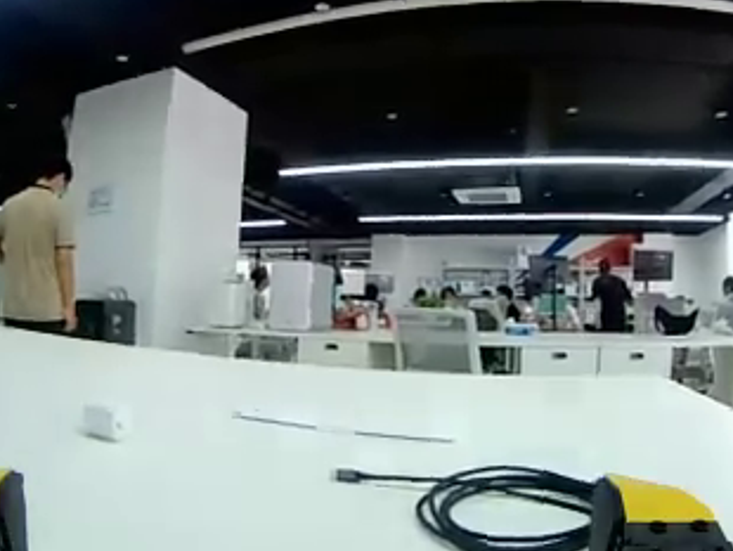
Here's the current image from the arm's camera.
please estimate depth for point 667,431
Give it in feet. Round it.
2

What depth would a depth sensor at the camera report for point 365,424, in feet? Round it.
2

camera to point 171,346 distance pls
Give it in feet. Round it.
10

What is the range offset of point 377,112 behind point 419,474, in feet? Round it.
13

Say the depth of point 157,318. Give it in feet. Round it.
10

